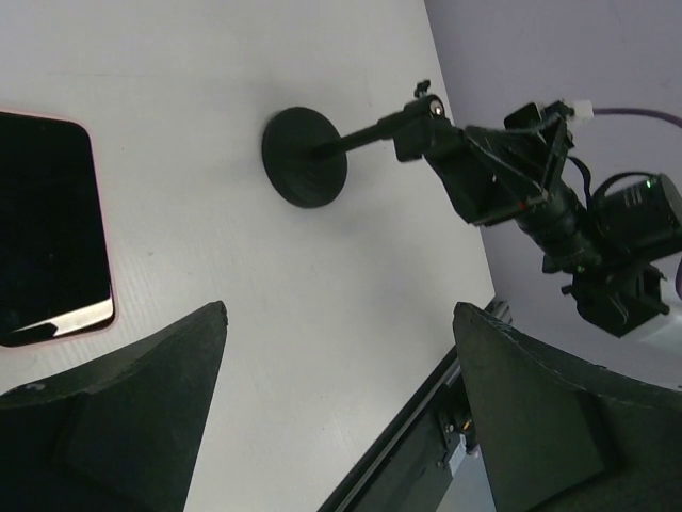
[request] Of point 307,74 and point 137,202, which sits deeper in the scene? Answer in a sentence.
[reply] I think point 307,74.
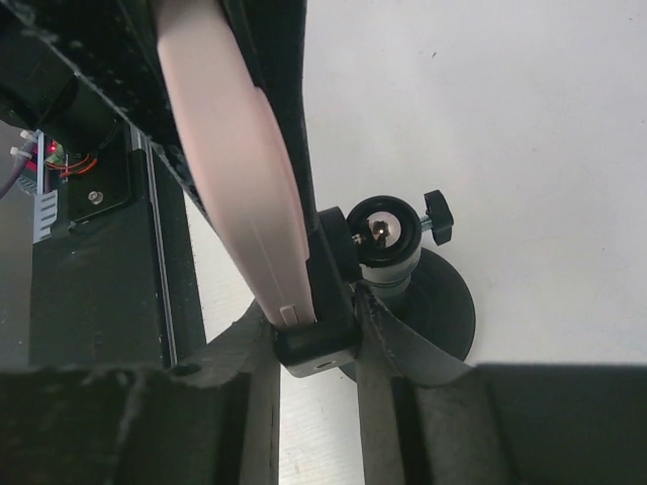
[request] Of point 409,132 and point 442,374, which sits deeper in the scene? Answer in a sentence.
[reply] I think point 409,132.
